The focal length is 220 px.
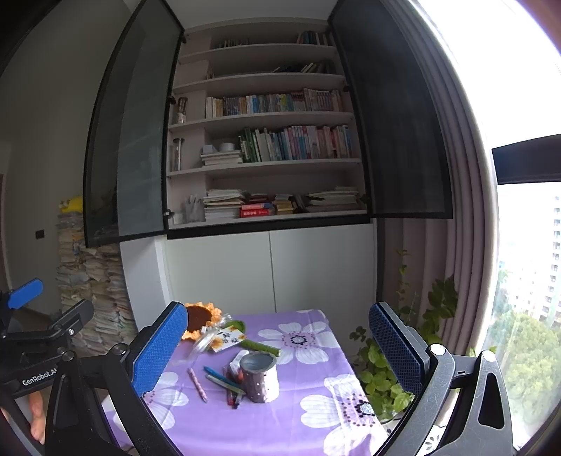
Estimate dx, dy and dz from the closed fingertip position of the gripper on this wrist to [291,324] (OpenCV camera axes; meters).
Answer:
(0.043, 0.253, 0.578)

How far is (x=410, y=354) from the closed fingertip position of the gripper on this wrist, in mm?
82

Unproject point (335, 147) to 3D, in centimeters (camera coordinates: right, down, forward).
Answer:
(31.6, -52.0, 111.3)

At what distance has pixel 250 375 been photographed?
34.2 cm

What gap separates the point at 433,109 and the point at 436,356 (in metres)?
0.77

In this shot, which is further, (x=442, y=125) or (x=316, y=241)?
(x=316, y=241)

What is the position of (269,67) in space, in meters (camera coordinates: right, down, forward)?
(-0.060, -1.135, 1.094)

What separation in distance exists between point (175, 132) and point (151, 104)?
0.763 ft

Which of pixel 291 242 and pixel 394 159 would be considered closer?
pixel 394 159

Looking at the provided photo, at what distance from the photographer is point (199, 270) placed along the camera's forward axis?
3.211 ft

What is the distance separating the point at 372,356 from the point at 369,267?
530 millimetres

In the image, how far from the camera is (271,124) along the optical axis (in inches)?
42.45

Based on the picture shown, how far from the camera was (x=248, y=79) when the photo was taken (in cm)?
96.6

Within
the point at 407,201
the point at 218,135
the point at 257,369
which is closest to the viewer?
the point at 257,369

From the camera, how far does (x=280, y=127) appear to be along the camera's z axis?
3.684ft

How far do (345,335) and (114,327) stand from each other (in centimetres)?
142.1

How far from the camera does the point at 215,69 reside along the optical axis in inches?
41.06

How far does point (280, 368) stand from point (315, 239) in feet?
2.09

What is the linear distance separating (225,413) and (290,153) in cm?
113.8

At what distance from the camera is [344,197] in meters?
1.11

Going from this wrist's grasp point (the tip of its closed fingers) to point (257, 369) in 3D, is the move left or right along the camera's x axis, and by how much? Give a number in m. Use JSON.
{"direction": "left", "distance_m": 0.042}

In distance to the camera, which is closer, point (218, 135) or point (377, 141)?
point (377, 141)

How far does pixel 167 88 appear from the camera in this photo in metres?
0.88

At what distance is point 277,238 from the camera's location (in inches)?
38.85

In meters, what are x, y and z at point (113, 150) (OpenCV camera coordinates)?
(-0.595, -0.321, 0.557)

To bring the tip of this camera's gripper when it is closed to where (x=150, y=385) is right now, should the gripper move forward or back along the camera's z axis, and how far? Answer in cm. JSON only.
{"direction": "back", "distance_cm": 6.6}

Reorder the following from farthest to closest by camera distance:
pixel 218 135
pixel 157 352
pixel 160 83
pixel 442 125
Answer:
pixel 218 135 > pixel 160 83 > pixel 442 125 > pixel 157 352
